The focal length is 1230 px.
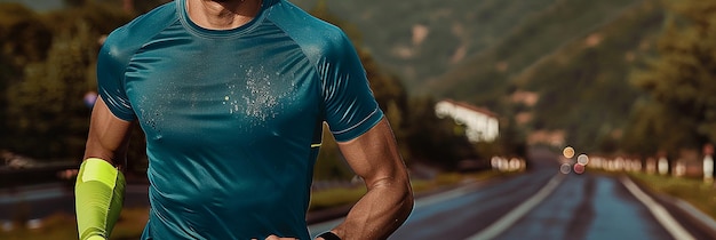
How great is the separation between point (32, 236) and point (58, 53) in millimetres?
27311

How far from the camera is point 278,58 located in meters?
2.40

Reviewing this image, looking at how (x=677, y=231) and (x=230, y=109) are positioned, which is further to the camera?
(x=677, y=231)

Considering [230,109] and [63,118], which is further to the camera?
[63,118]

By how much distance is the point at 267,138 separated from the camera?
237 centimetres

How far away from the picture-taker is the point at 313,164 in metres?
2.51

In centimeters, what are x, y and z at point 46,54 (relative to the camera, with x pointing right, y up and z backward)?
(-1686, 356, -6638)

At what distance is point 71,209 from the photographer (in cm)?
3291

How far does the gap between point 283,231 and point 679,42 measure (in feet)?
213

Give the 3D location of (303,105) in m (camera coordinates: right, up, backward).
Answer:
(-0.11, 0.03, -2.38)

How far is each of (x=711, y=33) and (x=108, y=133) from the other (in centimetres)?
6218

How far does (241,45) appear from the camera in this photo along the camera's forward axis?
2396mm

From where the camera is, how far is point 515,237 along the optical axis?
990 inches

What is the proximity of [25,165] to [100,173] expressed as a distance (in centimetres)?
4421

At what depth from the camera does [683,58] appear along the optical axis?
65.1 meters

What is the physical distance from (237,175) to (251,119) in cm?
12

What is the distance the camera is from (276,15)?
2453 millimetres

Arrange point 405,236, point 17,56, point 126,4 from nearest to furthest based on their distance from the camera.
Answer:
point 405,236
point 126,4
point 17,56

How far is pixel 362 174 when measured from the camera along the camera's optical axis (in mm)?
2473

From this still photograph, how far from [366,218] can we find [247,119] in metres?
0.33

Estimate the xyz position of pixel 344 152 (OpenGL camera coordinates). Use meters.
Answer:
(-0.03, -0.07, -2.45)

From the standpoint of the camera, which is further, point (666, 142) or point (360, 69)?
point (666, 142)

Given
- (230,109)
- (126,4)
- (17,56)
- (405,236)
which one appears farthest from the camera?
(17,56)
